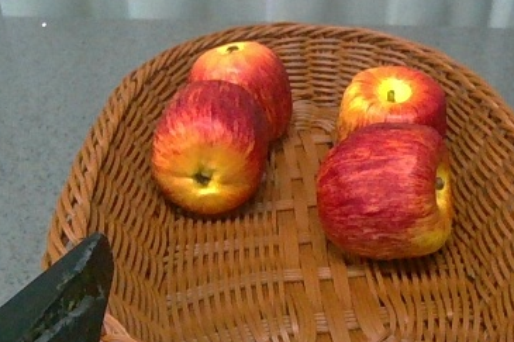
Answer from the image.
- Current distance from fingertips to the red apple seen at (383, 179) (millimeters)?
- 159 mm
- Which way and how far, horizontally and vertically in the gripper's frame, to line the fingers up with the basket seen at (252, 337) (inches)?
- 1.0 in to the left, 5.4 in down
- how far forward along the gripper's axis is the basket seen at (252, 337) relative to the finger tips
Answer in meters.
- 0.091 m
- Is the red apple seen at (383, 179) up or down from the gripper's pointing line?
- down
